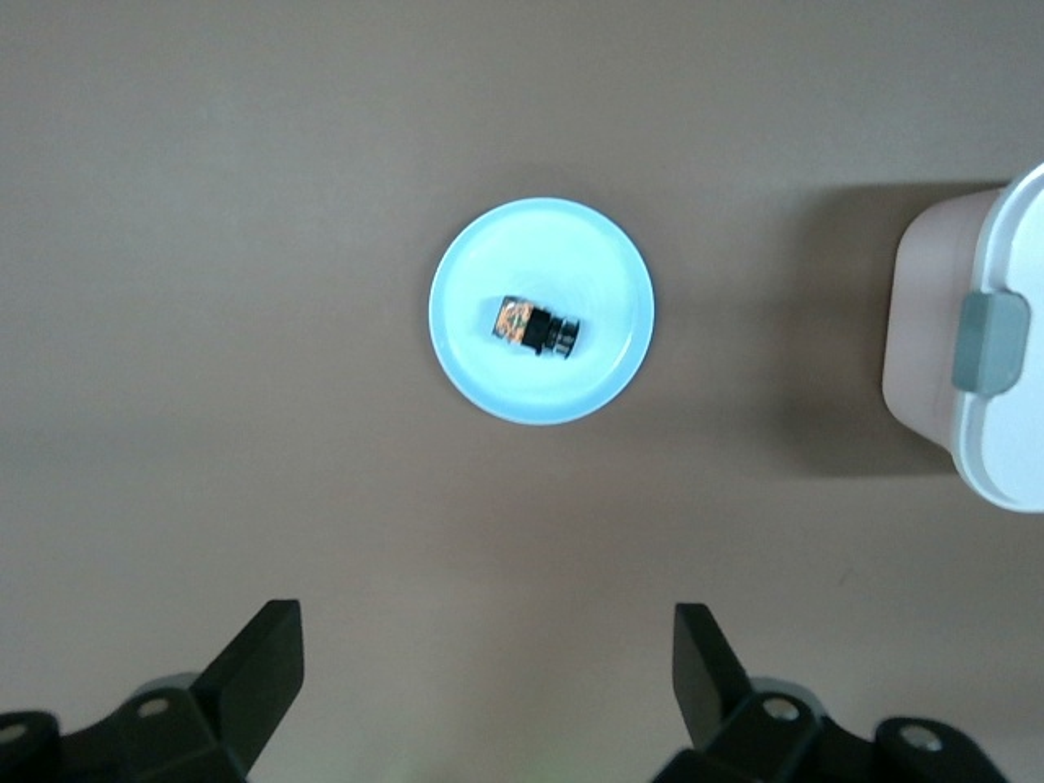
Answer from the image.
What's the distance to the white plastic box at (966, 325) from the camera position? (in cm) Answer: about 40.3 centimeters
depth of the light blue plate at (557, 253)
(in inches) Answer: about 20.7 inches
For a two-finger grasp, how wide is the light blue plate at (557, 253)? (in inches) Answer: about 7.3 inches
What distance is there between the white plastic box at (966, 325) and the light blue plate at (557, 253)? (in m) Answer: about 0.295 meters
